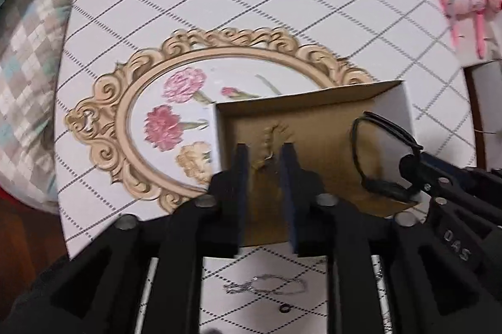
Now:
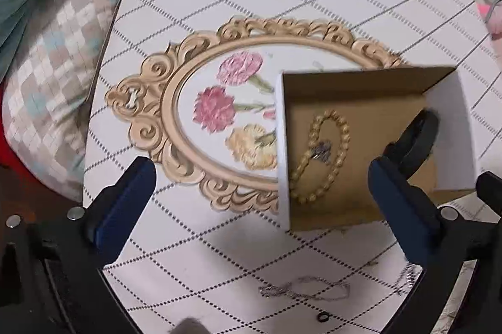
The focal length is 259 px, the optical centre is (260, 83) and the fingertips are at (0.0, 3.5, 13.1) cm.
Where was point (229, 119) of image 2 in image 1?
[177, 137]
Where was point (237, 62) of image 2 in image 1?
[181, 80]
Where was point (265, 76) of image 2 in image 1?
[208, 93]
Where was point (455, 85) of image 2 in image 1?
[401, 96]
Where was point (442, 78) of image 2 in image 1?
[388, 89]
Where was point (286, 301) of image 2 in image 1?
[250, 296]
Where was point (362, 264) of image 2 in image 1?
[315, 262]
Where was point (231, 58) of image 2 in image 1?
[175, 75]
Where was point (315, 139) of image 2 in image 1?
[257, 154]
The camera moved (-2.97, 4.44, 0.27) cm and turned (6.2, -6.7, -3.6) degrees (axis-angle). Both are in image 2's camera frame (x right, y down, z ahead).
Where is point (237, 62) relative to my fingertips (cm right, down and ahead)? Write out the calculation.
Match in image 1: (181, 80)
Lens distortion: small
With the camera's turn undone = (181, 80) rotated by (-6.2, 6.7, 3.6) degrees = (212, 104)
Parallax in y = 104 - 62 = 42 px
Pixels from centre = 104 - 83 = 21 px
Depth = (focal length × move down - pixels from centre × move ahead) / parallax = (259 × 4.44 - 21 × 0.27) / 42 = (1149.96 - 5.67) / 42 = 1144.29 / 42 = 27.2 cm
Right of the camera = (x - centre x) × depth / focal length = (237 - 260) × 27.2 / 259 = -2.4 cm
Down from the camera = (y - centre y) × depth / focal length = (62 - 83) × 27.2 / 259 = -2.2 cm
From the fingertips = (right, down, depth) - fingertips = (-2.4, -2.2, 27.2) - (0.0, 3.5, 13.1) = (-2.4, -5.7, 14.1) cm
Between the fingers? no
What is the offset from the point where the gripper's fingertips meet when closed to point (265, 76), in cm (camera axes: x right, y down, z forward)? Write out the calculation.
Match in image 1: (208, 93)
Lens distortion: small
With the camera's turn undone = (208, 93) rotated by (-6.2, 6.7, 3.6) degrees = (237, 119)
Parallax in y = 119 - 76 = 43 px
Pixels from centre = 119 - 83 = 36 px
Depth = (focal length × move down - pixels from centre × move ahead) / parallax = (259 × 4.44 - 36 × 0.27) / 43 = (1149.96 - 9.72) / 43 = 1140.24 / 43 = 26.5 cm
Right of the camera = (x - centre x) × depth / focal length = (265 - 260) × 26.5 / 259 = 0.5 cm
Down from the camera = (y - centre y) × depth / focal length = (76 - 83) × 26.5 / 259 = -0.7 cm
From the fingertips = (right, down, depth) - fingertips = (0.5, -0.7, 26.5) - (0.0, 3.5, 13.1) = (0.5, -4.2, 13.4) cm
Between the fingers? no
